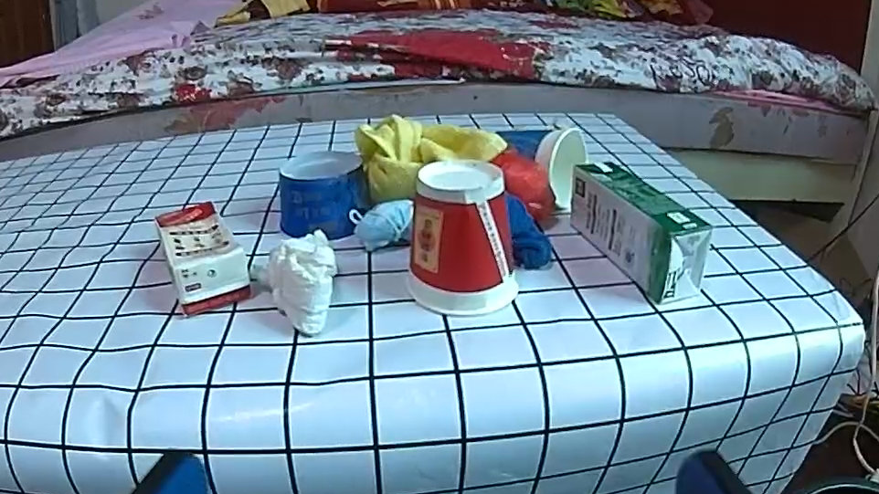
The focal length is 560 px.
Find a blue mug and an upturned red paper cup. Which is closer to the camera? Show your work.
Blue mug: at (323, 203), depth ≈ 41.8 cm
Upturned red paper cup: at (464, 244), depth ≈ 32.6 cm
Compare the depths: 32.6 < 41.8
Closer to the camera: upturned red paper cup
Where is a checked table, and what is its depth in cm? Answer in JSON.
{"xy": [364, 404], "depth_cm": 28.2}
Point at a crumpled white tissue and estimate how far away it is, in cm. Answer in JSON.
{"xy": [304, 280], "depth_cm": 31.4}
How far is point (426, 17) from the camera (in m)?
1.167
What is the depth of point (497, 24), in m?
1.064
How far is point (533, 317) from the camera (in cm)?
34.0
